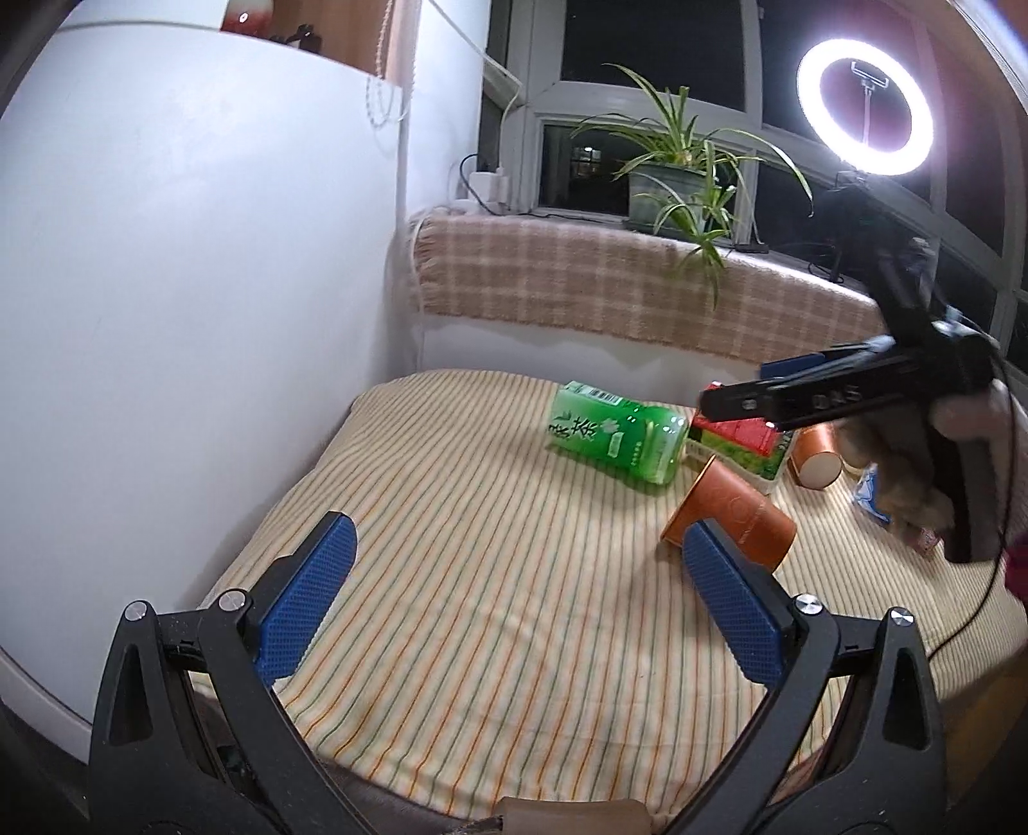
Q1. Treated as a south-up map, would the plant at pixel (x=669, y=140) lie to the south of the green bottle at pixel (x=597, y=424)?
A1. yes

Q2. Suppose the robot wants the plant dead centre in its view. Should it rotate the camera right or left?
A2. right

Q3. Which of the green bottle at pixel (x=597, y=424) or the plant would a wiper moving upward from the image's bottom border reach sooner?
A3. the green bottle

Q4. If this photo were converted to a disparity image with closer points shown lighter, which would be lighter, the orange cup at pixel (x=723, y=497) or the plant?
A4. the orange cup

